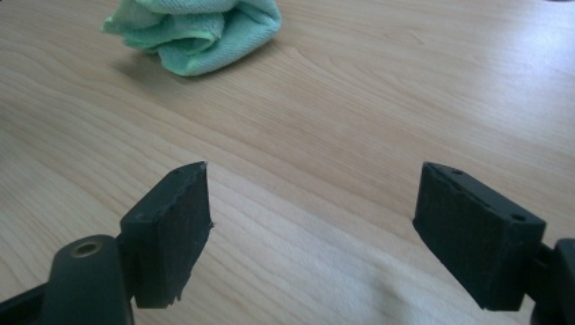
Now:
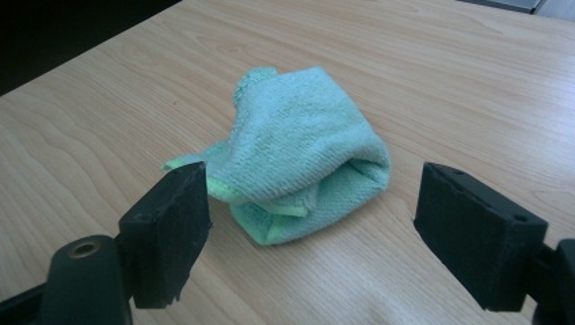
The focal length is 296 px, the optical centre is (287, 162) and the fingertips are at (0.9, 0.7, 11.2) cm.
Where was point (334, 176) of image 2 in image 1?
[233, 20]
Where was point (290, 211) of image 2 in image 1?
[200, 35]
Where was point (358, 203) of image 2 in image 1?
[256, 41]
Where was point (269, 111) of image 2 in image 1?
out of view
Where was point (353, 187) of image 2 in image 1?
[250, 28]
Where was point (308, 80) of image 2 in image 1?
out of view
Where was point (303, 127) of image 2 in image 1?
out of view
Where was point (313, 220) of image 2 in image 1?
[222, 51]
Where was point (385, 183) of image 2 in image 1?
[276, 27]
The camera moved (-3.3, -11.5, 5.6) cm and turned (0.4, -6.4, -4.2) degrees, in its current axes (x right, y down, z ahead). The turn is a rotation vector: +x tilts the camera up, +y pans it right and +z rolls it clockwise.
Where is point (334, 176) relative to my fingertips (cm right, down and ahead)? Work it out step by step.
Same point in image 1: (233, 20)
Lens distortion: small
Corrected for the turn = (233, 20) rotated by (-0.4, 6.4, 4.2) degrees = (277, 22)
Disparity in y = 22 - 176 = -154 px
Pixels from centre = 22 - 162 = -140 px
Depth = (focal length · move down - pixels from centre · move ahead) / disparity = (296 · (-11.5) - (-140) · 5.6) / (-154) = (-3404 - (-784)) / (-154) = -2620 / (-154) = 17.0 cm
Right of the camera = (x - centre x) · depth / focal length = (334 - 287) · 17.0 / 296 = 2.7 cm
Down from the camera = (y - centre y) · depth / focal length = (176 - 162) · 17.0 / 296 = 0.8 cm
Offset = (right, down, depth) - fingertips = (2.7, 0.8, 17.0) - (0.9, 0.7, 11.2) = (1.8, 0.1, 5.8) cm
Between the fingers? no
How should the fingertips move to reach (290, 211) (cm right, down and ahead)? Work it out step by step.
Same point in image 1: (200, 35)
Lens distortion: small
Corrected for the turn = (200, 35) rotated by (-0.4, 6.4, 4.2) degrees = (244, 36)
Disparity in y = 36 - 211 = -175 px
Pixels from centre = 36 - 162 = -126 px
Depth = (focal length · move down - pixels from centre · move ahead) / disparity = (296 · (-11.5) - (-126) · 5.6) / (-175) = (-3404 - (-705.6)) / (-175) = -2698.4 / (-175) = 15.4 cm
Right of the camera = (x - centre x) · depth / focal length = (290 - 287) · 15.4 / 296 = 0.2 cm
Down from the camera = (y - centre y) · depth / focal length = (211 - 162) · 15.4 / 296 = 2.5 cm
Offset = (right, down, depth) - fingertips = (0.2, 2.5, 15.4) - (0.9, 0.7, 11.2) = (-0.7, 1.8, 4.2) cm
Between the fingers? no
